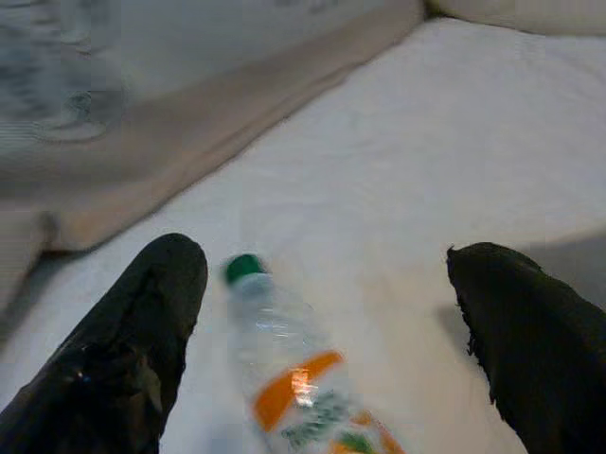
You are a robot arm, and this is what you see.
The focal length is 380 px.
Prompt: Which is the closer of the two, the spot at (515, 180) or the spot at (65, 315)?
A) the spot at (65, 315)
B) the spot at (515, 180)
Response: A) the spot at (65, 315)

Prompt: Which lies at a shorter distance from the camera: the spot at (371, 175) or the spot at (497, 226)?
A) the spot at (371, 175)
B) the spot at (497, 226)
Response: B) the spot at (497, 226)

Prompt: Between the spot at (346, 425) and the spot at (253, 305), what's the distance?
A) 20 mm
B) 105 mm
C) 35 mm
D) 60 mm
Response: B) 105 mm

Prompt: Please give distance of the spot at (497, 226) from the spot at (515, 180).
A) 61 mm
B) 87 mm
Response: B) 87 mm

